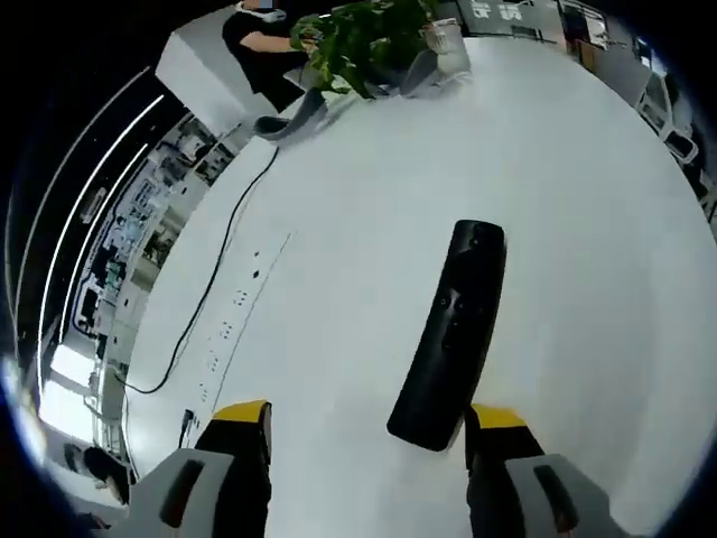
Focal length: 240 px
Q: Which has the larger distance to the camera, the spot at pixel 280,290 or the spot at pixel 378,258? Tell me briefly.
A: Probably the spot at pixel 280,290.
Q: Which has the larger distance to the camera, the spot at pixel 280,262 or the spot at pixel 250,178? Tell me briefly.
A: Probably the spot at pixel 250,178.
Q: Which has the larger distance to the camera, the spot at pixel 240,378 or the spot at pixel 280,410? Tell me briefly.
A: Probably the spot at pixel 240,378.
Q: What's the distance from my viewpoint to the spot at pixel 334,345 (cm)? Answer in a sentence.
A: It's roughly 17.8 cm from the lens.
